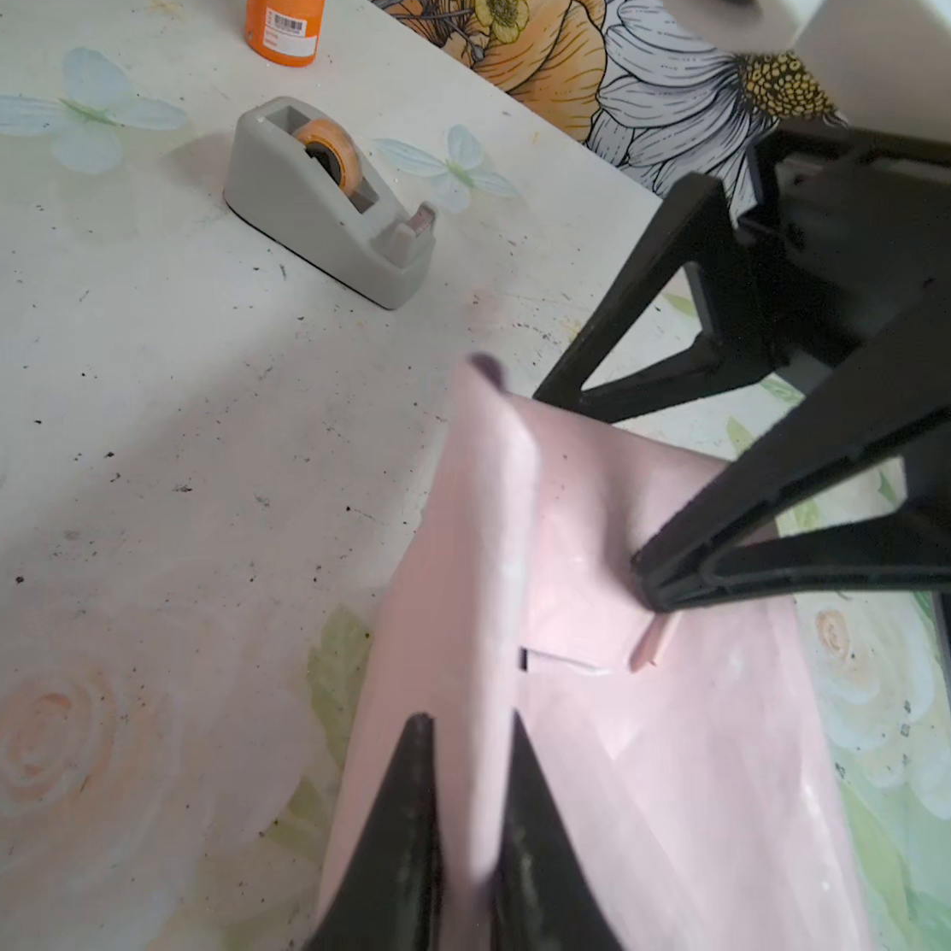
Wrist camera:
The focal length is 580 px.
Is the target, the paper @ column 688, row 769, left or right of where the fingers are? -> Right.
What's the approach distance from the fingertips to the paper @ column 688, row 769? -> 1.0 centimeters.
